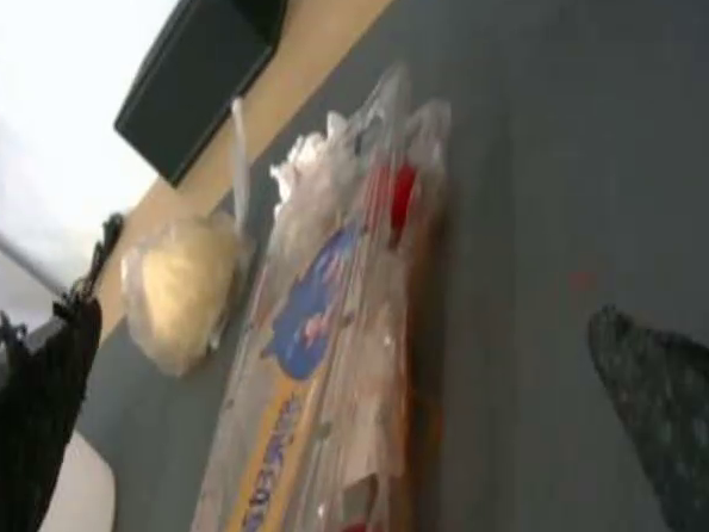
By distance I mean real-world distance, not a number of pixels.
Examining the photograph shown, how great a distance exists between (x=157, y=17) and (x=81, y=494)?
0.516 m

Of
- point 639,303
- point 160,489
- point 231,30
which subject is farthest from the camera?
point 231,30

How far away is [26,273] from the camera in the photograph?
3.198 feet

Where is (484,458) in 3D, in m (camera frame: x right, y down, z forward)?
(0.045, 0.050, 0.205)

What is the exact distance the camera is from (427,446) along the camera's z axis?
0.223 m

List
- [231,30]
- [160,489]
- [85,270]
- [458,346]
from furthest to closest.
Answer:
[85,270], [231,30], [160,489], [458,346]

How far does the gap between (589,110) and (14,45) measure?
0.792m

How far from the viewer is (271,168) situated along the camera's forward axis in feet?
1.581

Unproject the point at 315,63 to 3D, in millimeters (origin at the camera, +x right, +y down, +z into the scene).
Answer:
(-36, -133, 521)

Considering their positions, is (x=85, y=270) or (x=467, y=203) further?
(x=85, y=270)

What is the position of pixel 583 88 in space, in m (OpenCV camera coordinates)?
(0.094, -0.054, 0.256)

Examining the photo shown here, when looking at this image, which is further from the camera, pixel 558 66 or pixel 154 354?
pixel 154 354

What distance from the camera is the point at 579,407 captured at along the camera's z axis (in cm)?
18.8

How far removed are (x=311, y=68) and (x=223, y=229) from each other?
17.1 centimetres

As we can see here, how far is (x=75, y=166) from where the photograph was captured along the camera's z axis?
87.2 centimetres

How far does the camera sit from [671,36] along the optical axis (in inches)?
9.22

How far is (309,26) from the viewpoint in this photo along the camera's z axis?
1.914 ft

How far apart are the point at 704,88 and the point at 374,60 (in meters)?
0.248

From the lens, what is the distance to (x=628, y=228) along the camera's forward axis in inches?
8.14

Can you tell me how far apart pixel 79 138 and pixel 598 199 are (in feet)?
2.653

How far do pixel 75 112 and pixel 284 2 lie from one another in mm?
356

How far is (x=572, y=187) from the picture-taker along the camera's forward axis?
0.234 metres

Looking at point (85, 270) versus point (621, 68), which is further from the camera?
point (85, 270)
